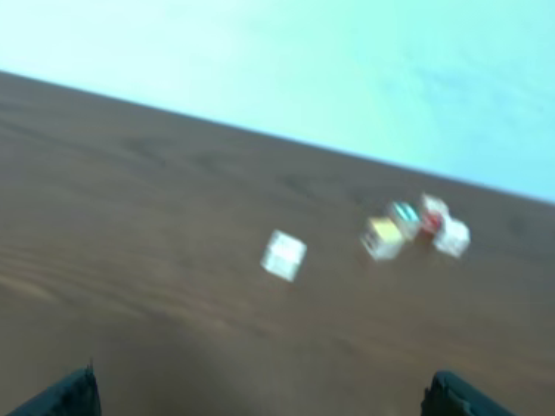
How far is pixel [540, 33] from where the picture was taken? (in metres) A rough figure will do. About 0.60 m
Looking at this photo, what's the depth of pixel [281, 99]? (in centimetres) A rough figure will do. About 65 cm
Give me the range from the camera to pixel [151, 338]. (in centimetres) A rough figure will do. About 39 cm
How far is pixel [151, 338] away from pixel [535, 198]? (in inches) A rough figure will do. About 25 in
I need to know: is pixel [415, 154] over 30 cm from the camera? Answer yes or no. Yes
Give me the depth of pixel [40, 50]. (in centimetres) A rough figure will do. About 61 cm
